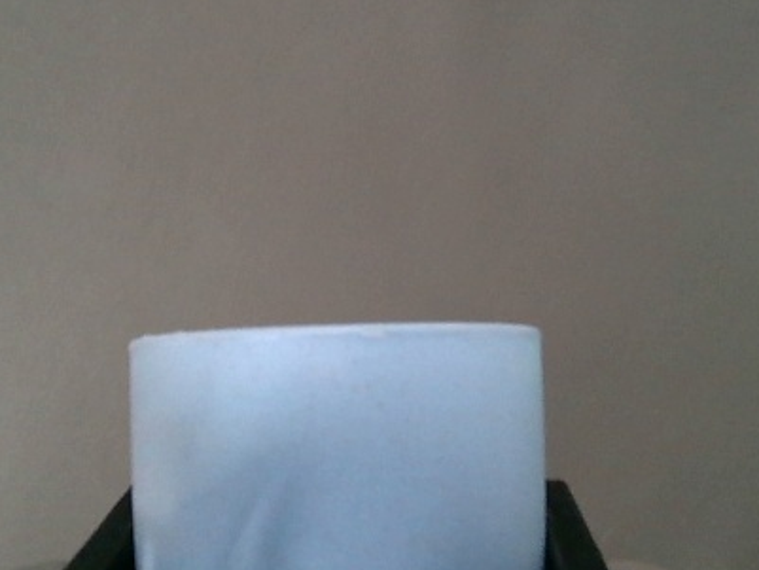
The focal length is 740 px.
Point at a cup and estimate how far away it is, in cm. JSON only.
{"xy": [337, 478], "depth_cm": 10.8}
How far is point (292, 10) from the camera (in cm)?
46.9
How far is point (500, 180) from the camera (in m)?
0.499
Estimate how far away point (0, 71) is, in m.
0.466
